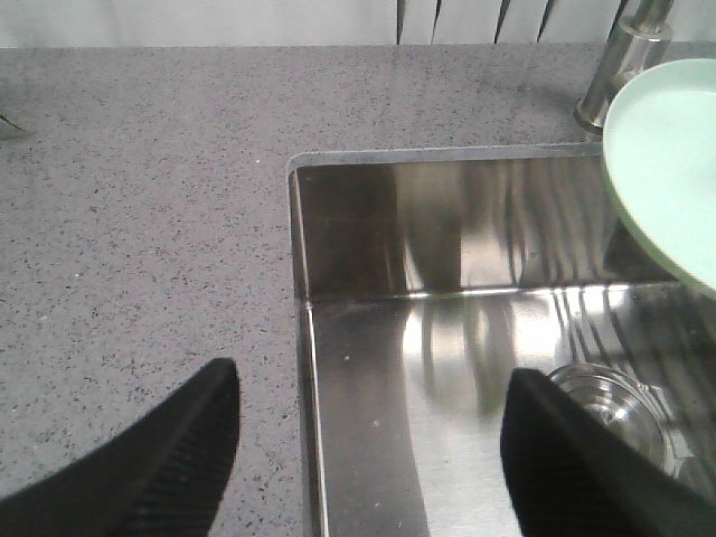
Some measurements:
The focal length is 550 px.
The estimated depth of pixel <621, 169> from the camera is 37.5 cm.
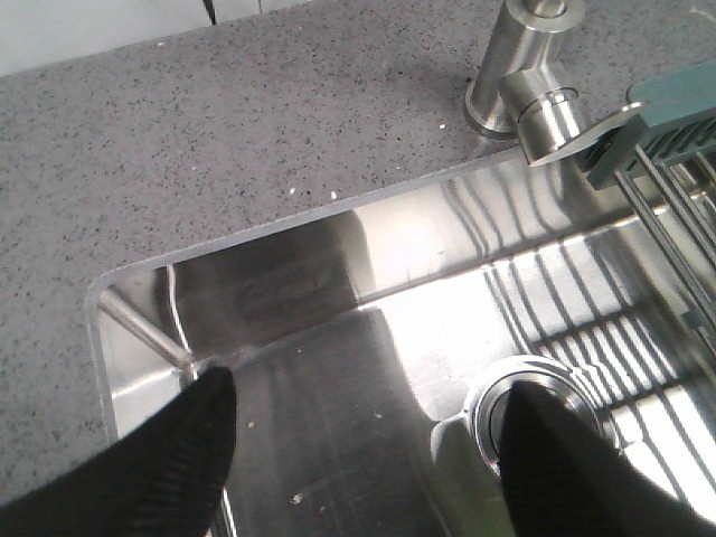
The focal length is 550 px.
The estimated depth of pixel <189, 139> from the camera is 36.3 cm.
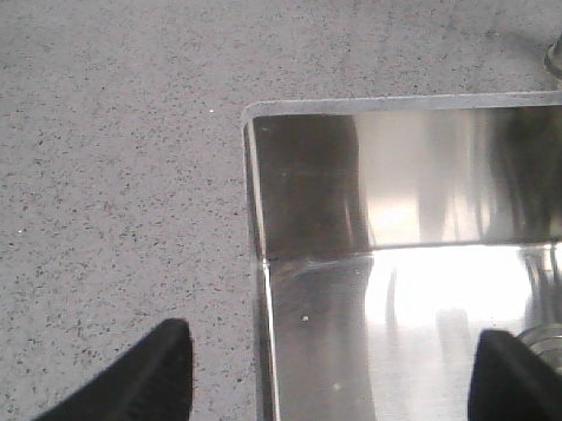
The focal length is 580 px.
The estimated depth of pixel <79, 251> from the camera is 35.9 cm.
